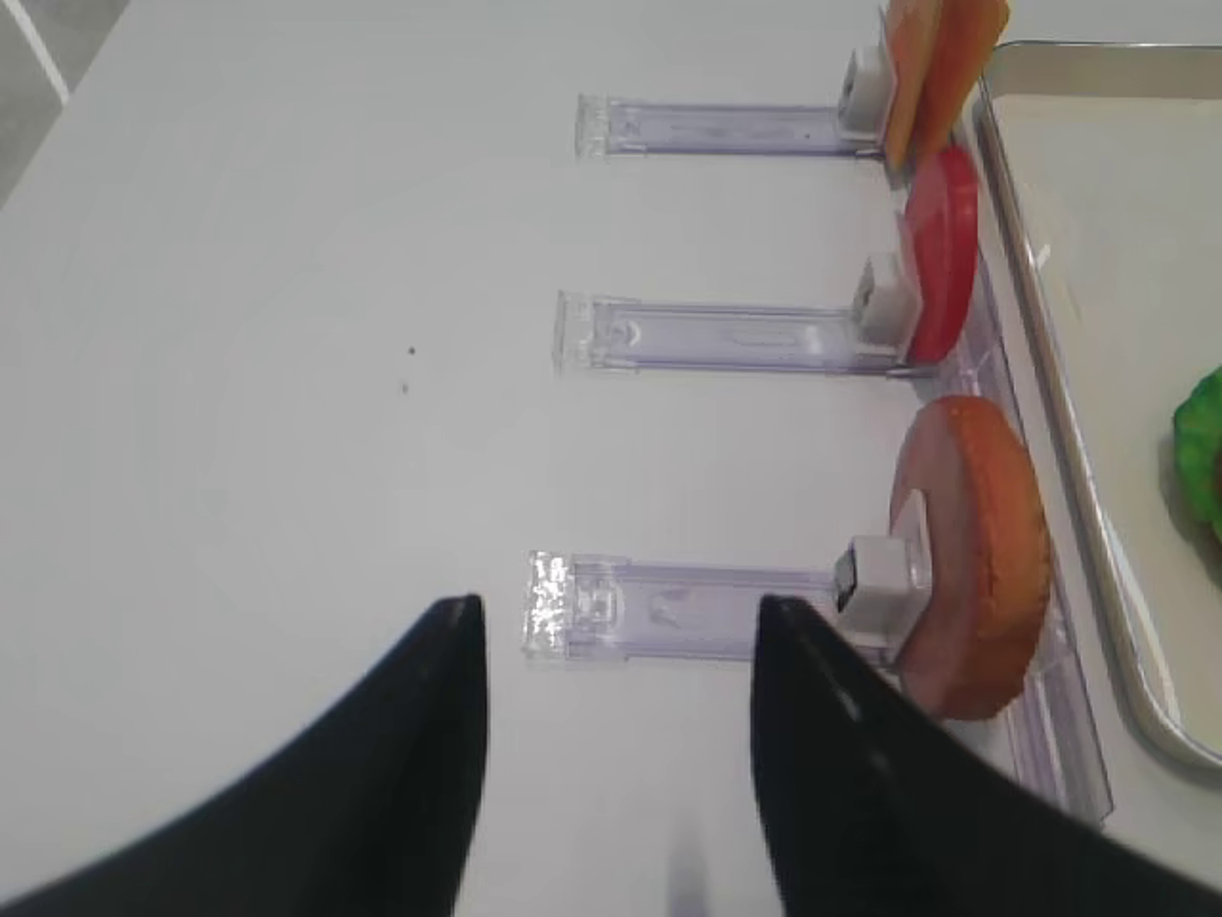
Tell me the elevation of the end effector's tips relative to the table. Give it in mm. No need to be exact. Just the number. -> 197
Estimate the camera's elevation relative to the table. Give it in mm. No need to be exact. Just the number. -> 313
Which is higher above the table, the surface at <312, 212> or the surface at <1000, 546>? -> surface at <1000, 546>
